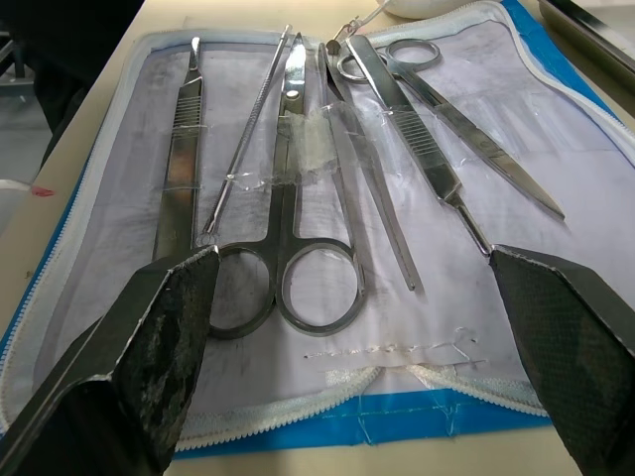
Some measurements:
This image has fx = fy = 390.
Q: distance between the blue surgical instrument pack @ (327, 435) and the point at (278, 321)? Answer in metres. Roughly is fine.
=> 0.03 metres.
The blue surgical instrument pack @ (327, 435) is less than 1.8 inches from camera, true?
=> No.
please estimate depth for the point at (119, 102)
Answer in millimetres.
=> 139 millimetres.
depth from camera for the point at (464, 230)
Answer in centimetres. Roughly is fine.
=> 11 centimetres.
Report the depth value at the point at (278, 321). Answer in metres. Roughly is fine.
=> 0.09 metres.
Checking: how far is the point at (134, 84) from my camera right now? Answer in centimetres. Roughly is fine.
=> 15 centimetres.
